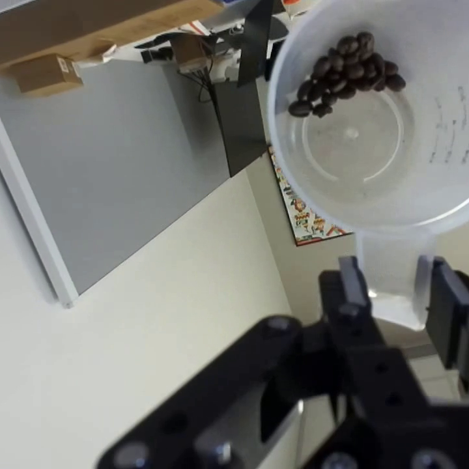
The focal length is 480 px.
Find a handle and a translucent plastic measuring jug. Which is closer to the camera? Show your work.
Handle: pixel (395, 256), depth ≈ 16.5 cm
Translucent plastic measuring jug: pixel (398, 165), depth ≈ 19.6 cm
Depths: 16.5 < 19.6
Answer: handle
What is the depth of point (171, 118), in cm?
161.6
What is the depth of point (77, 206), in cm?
107.2
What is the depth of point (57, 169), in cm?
104.0
